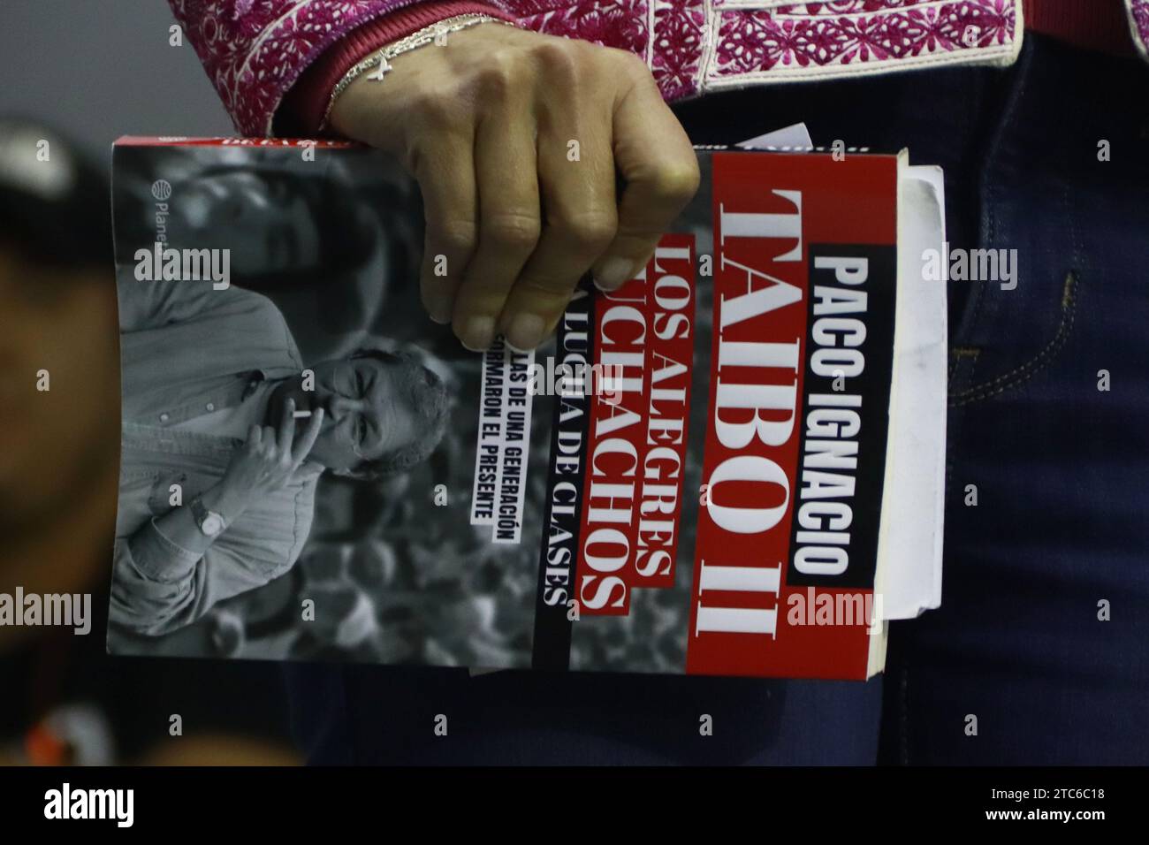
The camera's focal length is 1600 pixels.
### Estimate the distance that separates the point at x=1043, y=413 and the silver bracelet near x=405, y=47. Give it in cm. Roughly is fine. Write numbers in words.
Twenty-three centimetres

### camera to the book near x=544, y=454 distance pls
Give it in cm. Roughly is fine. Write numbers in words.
Forty-seven centimetres

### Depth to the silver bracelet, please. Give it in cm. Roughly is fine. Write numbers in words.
Forty-five centimetres

